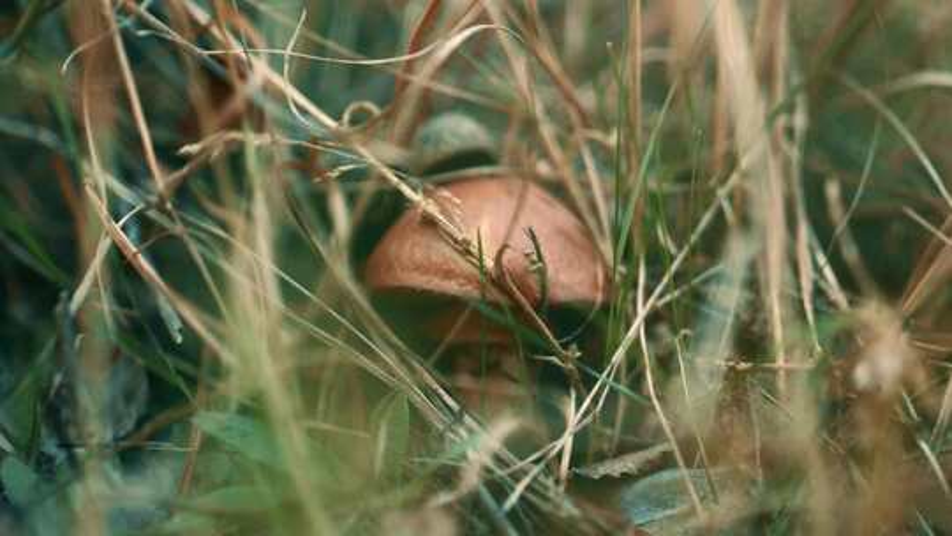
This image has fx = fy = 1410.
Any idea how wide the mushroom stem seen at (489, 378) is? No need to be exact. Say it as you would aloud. two centimetres
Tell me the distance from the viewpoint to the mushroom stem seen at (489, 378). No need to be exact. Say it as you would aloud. forty centimetres
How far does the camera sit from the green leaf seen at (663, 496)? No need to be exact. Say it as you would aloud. thirty-four centimetres
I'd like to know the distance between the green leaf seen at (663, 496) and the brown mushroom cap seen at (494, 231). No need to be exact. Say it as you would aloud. eight centimetres
